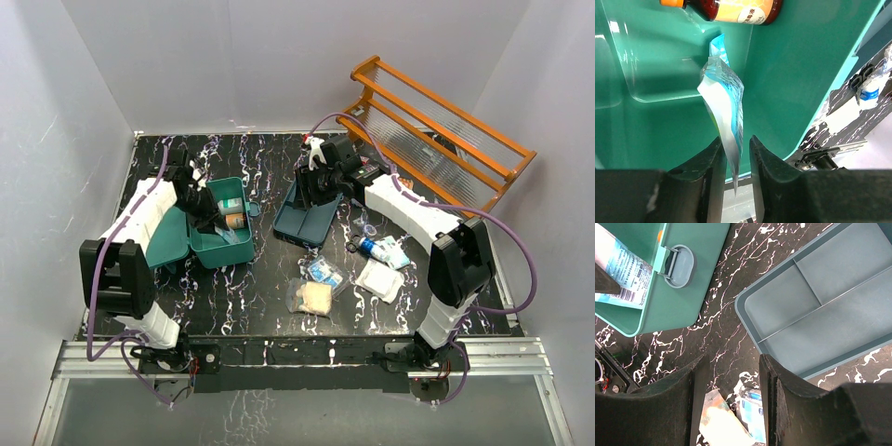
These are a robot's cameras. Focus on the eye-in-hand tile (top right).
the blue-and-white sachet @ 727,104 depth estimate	10.3 centimeters.
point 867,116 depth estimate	57.4 centimeters.
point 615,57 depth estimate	16.9 centimeters.
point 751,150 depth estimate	13.1 centimeters.
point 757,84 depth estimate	22.4 centimeters.
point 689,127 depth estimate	20.7 centimeters.
